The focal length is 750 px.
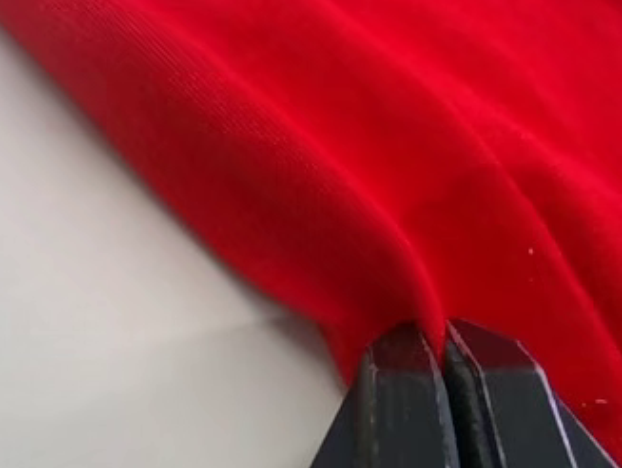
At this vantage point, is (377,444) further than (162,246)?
No

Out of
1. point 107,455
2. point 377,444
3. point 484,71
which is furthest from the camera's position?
point 484,71

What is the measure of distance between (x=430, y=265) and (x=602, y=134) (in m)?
0.05

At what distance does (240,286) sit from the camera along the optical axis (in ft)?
0.35

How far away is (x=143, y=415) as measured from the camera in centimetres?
9.6

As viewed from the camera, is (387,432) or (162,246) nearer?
(387,432)

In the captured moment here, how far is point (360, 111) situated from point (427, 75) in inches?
0.68

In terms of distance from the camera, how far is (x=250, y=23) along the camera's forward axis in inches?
4.67

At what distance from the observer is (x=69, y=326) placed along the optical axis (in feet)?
0.33

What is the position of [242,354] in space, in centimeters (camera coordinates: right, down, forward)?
(-0.9, 1.7, 10.3)

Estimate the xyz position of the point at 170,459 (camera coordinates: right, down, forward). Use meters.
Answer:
(-0.018, 0.028, 0.093)

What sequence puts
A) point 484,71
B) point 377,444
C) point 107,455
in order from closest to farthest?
1. point 377,444
2. point 107,455
3. point 484,71

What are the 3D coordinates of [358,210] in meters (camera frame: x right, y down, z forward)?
(0.006, -0.003, 0.094)

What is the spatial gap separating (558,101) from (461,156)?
0.111 ft

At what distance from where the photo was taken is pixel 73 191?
0.372 feet

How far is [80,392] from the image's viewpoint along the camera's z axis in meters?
0.10

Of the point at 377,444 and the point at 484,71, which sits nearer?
the point at 377,444

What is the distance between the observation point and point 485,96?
0.408ft

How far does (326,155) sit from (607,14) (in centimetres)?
7.8

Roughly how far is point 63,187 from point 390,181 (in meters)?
0.05

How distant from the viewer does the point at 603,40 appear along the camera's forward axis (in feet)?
0.47

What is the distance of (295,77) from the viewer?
0.11m

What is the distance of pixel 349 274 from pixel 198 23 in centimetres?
4.9
